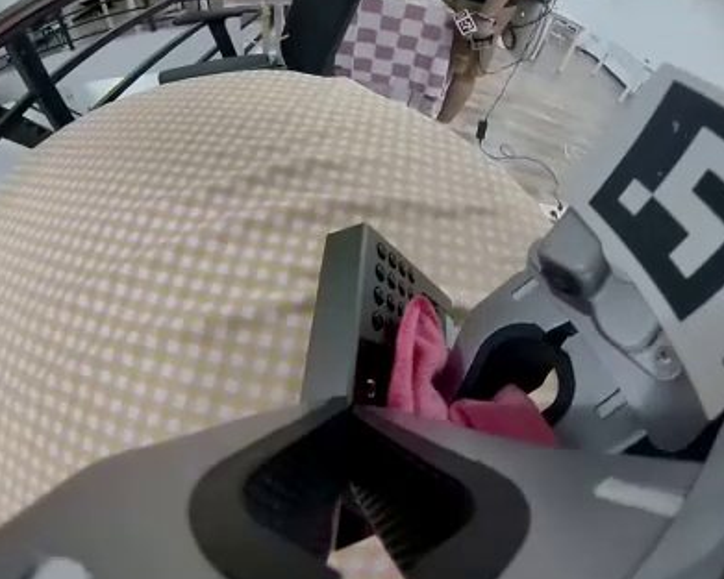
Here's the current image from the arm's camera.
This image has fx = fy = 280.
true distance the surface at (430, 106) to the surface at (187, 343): 156 cm
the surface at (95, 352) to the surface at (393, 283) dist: 27 cm
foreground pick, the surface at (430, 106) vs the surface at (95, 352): the surface at (95, 352)
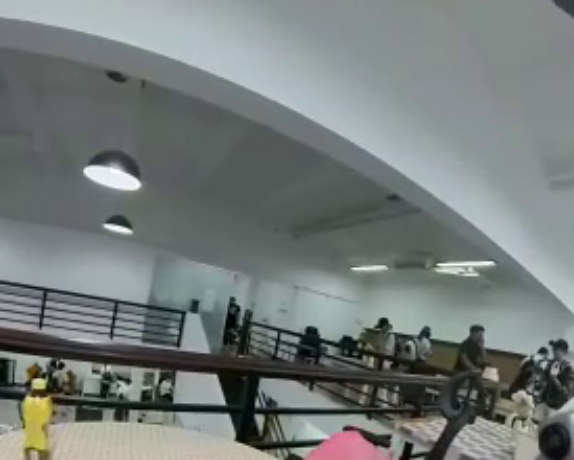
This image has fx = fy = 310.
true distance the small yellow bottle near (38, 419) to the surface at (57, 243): 714 cm
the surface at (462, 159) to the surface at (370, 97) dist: 110 cm
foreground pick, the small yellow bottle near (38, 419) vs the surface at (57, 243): the small yellow bottle near (38, 419)
